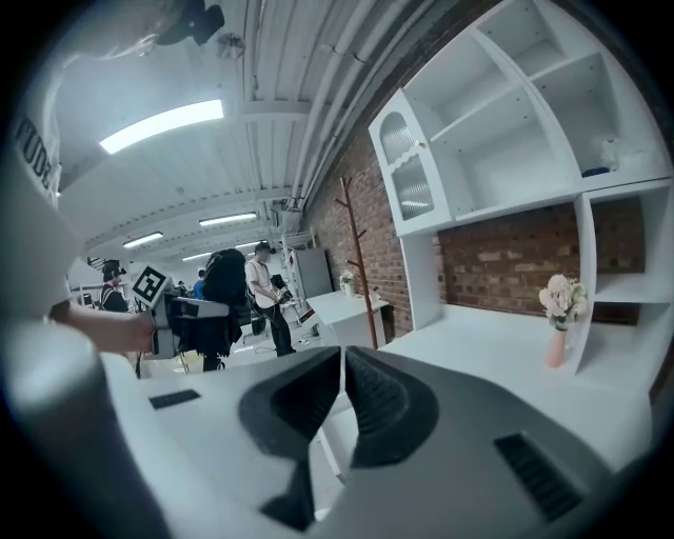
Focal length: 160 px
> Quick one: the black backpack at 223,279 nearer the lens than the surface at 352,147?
Yep
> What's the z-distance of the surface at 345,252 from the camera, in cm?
It's 208.3 centimeters away.
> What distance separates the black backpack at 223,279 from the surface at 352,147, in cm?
Approximately 176.0 centimeters.
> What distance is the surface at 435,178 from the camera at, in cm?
It's roughly 48.4 centimeters from the lens.
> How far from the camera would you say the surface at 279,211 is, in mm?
That's 3402 millimeters.
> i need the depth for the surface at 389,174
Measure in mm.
Somewhere near 686 millimeters.
